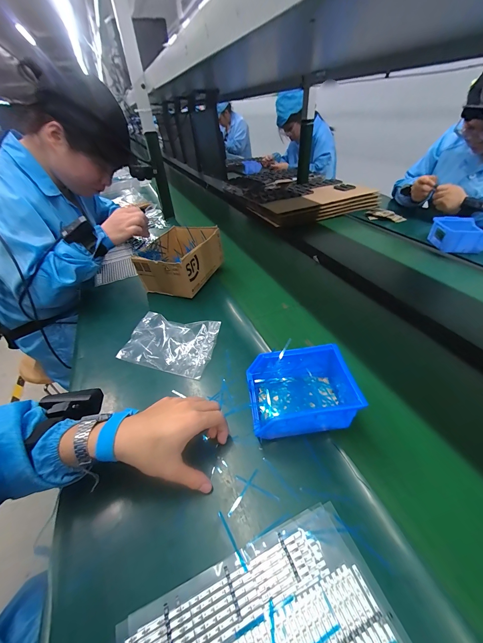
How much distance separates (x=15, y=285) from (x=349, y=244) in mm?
1048

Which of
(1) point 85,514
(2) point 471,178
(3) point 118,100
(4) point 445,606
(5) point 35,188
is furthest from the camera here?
(3) point 118,100

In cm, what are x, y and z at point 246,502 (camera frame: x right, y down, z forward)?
(0.6, 21.8, 30.5)

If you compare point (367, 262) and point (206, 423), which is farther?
point (367, 262)

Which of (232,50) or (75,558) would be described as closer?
(75,558)

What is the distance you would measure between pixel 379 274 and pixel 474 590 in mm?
883

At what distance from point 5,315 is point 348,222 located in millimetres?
1164

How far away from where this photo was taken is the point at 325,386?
0.391 metres

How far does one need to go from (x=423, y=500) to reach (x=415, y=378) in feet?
0.660

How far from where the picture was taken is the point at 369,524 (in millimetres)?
276

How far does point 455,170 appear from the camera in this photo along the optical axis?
3.210 ft

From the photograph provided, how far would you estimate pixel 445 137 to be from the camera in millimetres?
988

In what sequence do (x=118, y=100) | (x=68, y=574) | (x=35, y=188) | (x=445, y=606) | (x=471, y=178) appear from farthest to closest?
1. (x=118, y=100)
2. (x=471, y=178)
3. (x=35, y=188)
4. (x=68, y=574)
5. (x=445, y=606)

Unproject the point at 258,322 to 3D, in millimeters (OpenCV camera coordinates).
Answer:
(40, 3, 591)

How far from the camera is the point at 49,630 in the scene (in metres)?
0.242

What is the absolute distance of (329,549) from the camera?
0.264m

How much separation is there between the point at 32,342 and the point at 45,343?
0.110 ft

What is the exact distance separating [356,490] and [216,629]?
0.190 m

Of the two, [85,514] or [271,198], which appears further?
[271,198]

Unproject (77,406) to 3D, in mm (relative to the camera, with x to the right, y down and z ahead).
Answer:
(-214, 112, 330)

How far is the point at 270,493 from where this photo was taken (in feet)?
1.013

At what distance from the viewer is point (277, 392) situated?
0.384 meters

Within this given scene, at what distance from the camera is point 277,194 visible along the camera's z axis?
1.114m
